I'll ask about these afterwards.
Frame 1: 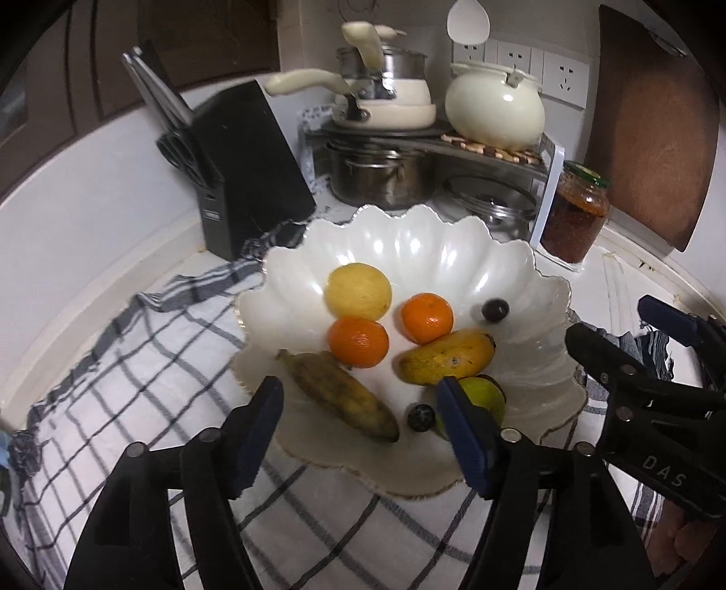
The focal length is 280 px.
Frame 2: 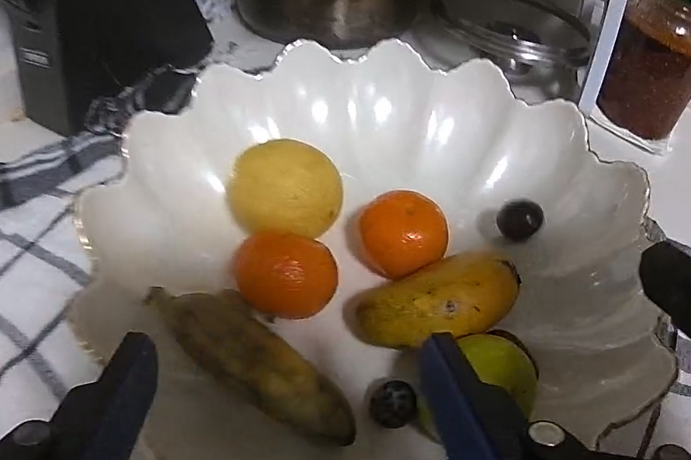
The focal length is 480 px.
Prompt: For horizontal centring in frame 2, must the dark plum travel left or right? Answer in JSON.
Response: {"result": "left"}

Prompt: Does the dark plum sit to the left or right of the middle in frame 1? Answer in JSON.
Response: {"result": "right"}

